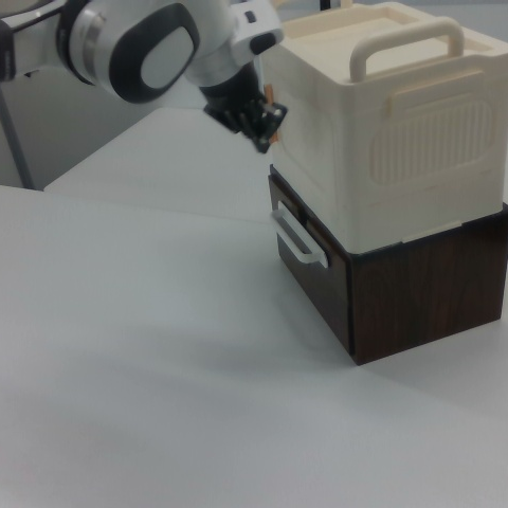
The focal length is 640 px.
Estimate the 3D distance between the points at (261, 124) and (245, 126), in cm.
2.5
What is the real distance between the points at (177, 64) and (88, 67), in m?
0.095
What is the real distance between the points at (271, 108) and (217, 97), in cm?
7.8
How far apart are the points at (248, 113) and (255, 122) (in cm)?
2.5
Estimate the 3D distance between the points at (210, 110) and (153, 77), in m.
0.228
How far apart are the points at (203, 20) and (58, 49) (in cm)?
16.3
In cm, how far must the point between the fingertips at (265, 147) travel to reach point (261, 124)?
5.3
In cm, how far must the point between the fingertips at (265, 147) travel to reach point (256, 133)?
5.4
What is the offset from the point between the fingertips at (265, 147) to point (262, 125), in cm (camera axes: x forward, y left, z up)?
-4.9, 0.5, 2.3
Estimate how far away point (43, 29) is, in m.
0.697
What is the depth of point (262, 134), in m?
0.885
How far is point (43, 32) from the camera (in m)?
0.698
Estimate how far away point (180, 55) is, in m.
0.676
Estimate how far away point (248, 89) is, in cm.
80.3
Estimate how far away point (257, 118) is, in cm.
85.5
